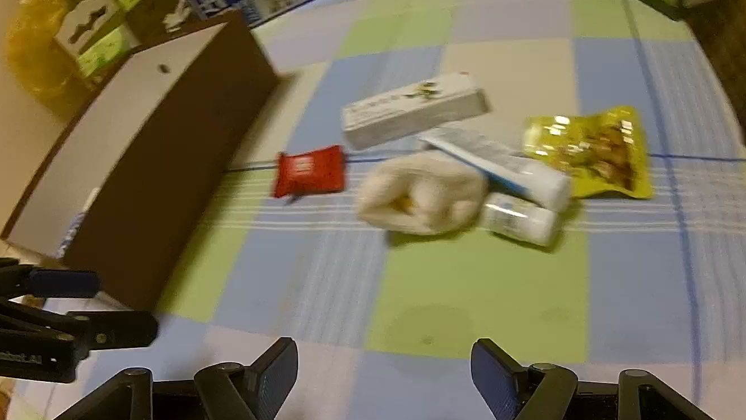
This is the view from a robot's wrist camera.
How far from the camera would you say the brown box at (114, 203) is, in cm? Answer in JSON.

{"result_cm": 31}

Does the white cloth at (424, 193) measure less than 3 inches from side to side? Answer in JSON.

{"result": true}

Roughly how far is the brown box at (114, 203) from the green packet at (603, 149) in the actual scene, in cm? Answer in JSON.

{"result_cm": 40}

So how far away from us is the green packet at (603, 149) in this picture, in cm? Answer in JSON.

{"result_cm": 28}

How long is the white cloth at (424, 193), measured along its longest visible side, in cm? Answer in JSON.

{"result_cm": 9}

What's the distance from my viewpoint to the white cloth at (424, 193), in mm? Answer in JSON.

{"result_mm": 286}

